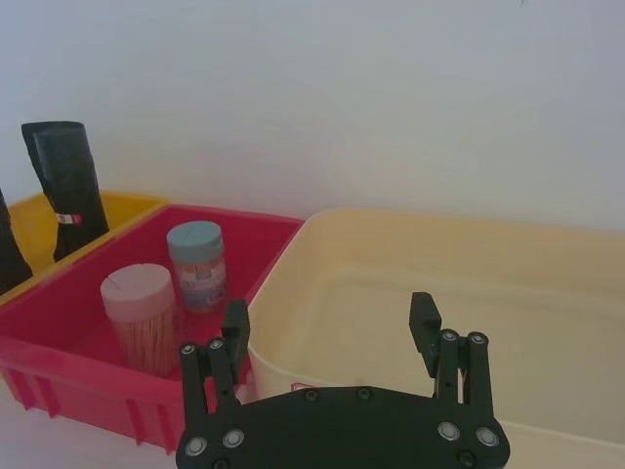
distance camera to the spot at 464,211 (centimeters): 40
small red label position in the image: 75,219
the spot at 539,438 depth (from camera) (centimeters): 17
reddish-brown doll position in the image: Not in the image
